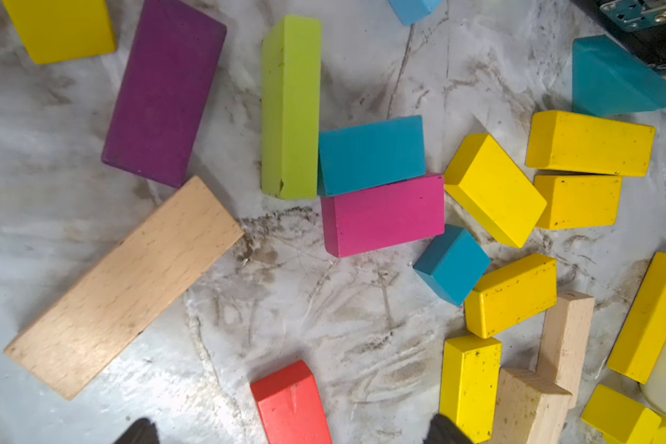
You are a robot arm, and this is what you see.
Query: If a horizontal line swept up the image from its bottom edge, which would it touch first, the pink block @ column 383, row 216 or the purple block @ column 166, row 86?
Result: the pink block
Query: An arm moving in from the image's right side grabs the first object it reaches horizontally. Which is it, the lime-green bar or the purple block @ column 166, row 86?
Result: the lime-green bar
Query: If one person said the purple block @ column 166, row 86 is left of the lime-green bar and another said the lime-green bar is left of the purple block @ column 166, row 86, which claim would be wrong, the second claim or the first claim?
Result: the second claim
